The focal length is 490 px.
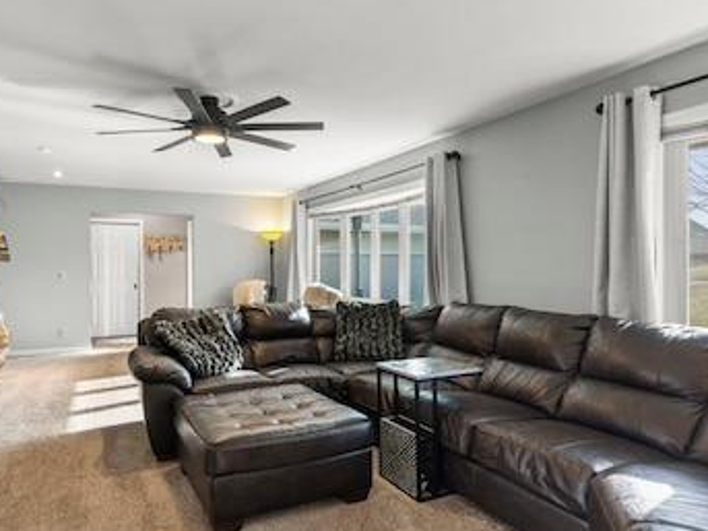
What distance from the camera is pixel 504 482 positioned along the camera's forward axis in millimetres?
2417

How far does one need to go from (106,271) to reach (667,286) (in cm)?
736

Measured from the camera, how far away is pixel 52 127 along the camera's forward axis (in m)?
3.76

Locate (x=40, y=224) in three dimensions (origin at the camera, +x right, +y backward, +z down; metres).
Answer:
(-4.41, -6.28, -0.58)

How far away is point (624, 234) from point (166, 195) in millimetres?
6136

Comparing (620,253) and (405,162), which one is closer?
(620,253)

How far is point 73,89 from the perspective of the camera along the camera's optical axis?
9.81 ft

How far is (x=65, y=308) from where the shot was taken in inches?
254

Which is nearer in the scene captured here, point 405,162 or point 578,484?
point 578,484

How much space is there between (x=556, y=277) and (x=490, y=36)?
1.77m

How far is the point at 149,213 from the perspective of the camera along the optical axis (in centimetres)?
709

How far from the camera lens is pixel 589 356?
287 cm

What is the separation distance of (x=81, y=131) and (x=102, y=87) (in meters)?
1.17

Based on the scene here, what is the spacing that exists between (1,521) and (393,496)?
1.96 m

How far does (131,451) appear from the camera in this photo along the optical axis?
10.1ft

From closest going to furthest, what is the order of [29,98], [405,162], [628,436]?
[628,436], [29,98], [405,162]

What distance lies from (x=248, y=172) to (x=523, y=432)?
15.3 feet

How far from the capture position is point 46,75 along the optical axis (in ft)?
8.97

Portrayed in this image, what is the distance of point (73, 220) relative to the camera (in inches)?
255

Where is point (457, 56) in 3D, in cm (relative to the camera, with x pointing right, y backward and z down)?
(54, -293, -118)

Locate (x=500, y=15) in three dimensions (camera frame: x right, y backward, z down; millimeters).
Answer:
(652, -2459, -1177)

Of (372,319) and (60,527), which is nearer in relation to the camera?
(60,527)

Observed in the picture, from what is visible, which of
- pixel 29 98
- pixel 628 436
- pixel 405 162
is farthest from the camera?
pixel 405 162
